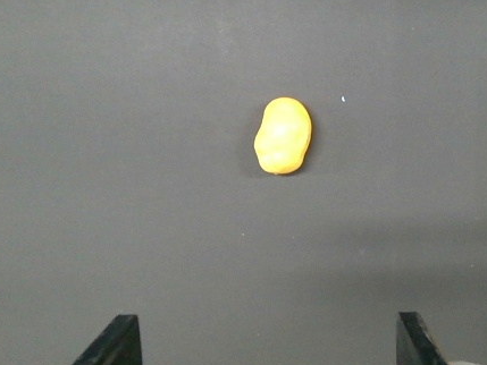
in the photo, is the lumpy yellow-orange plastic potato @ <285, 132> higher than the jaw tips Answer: yes
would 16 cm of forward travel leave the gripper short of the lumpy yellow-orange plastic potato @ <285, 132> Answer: yes
